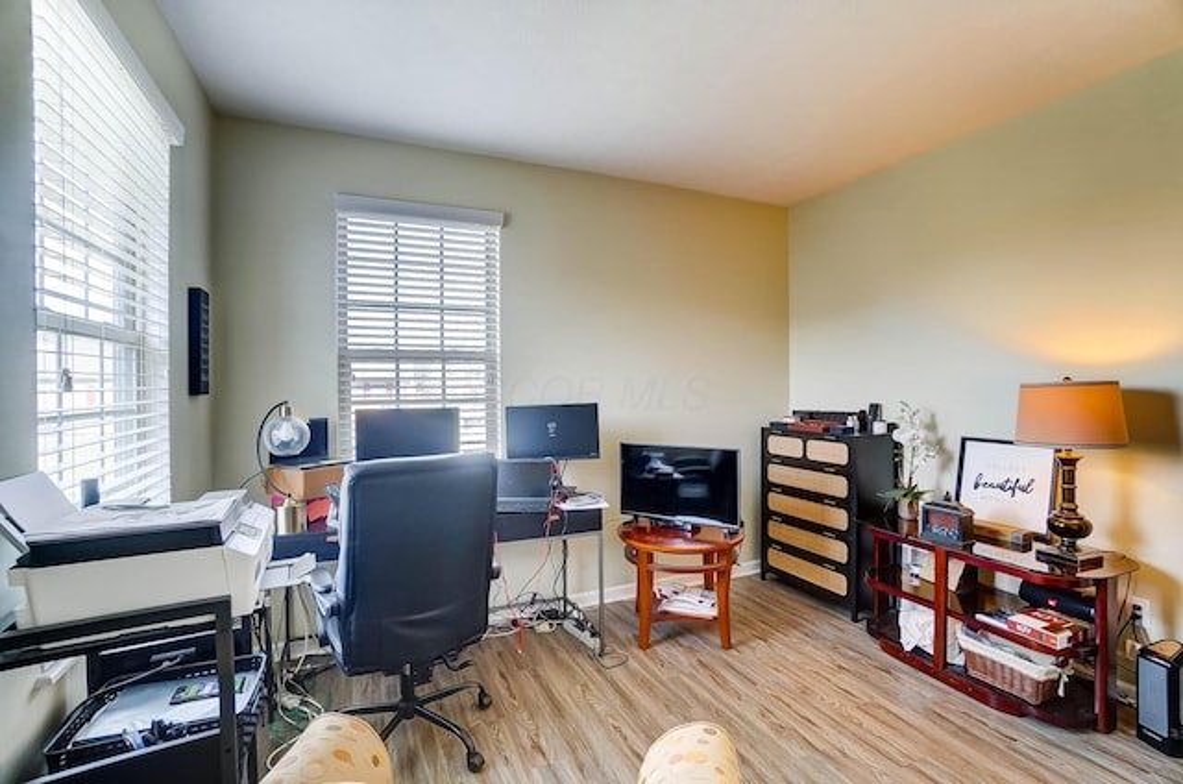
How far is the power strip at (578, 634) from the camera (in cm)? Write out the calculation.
Edges: (562, 622), (599, 650)
Actual size ≈ 25.4 cm
Apparent size = √((599 − 562)² + (650 − 622)²) = 46 px
Focal length ≈ 530 px
Depth = focal length × actual size / apparent size = 530 × 25.4 / 46 = 292.7 cm
